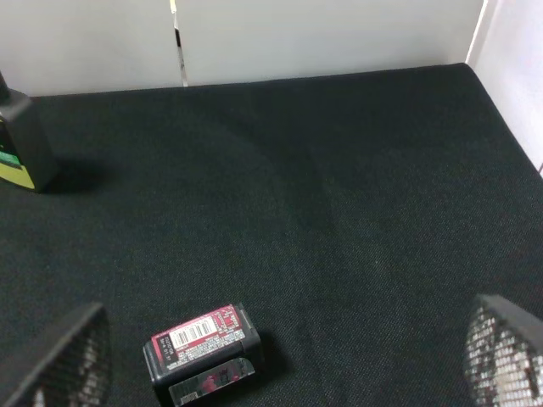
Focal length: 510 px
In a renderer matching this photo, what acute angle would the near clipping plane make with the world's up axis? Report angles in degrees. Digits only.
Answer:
46
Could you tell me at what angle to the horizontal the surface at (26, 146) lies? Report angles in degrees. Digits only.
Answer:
86
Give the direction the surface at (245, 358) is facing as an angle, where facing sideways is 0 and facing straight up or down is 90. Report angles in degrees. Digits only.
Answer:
8
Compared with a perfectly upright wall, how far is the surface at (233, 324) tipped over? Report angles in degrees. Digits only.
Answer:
84
